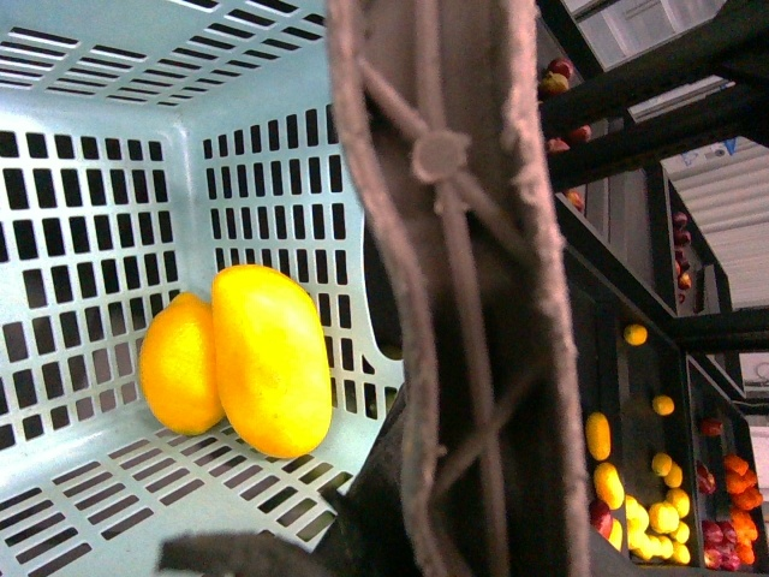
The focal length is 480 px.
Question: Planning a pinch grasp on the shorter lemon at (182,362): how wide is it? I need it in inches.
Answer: 1.8 in

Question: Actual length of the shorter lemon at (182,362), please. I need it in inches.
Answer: 3.1 in

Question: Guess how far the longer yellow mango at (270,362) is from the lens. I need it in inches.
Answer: 10.3 in

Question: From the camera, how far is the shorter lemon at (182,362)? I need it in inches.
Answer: 10.7 in

